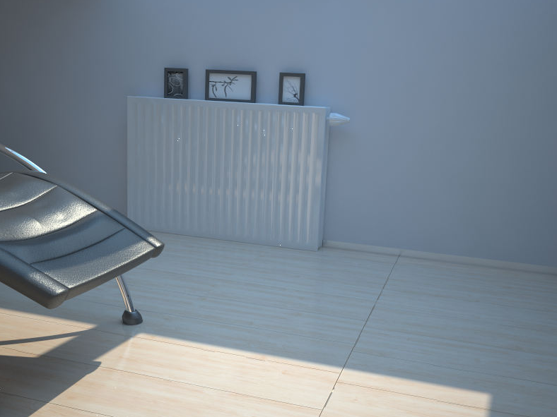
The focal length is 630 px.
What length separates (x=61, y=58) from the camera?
12.9 feet

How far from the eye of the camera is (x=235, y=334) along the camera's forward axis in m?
2.29

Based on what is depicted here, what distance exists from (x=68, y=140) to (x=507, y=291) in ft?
9.08

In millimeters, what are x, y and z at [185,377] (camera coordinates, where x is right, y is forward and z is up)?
(-288, 1943, -524)

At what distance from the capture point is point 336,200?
354 cm

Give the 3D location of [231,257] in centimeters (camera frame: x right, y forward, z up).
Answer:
(-25, 331, -26)

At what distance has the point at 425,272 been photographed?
10.5ft

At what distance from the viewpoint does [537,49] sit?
310 centimetres

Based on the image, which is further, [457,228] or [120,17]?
[120,17]

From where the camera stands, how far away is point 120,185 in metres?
3.95

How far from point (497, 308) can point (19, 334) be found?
1.92m

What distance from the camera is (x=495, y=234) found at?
10.9 ft

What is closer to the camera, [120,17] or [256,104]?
[256,104]

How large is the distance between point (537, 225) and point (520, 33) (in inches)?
38.5

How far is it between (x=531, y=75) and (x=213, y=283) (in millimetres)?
1879

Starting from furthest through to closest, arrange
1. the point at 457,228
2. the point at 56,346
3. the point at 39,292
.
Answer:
the point at 457,228 > the point at 56,346 > the point at 39,292

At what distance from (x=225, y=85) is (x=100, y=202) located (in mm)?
1542

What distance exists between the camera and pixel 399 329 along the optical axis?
2407 mm

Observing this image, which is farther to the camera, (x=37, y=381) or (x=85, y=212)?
(x=85, y=212)

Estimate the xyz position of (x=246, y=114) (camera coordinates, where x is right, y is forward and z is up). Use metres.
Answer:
(-0.18, 3.48, 0.52)

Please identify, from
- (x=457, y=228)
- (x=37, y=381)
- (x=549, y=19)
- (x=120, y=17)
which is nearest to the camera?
(x=37, y=381)

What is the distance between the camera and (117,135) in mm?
3892

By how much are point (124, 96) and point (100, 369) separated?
2.25 m
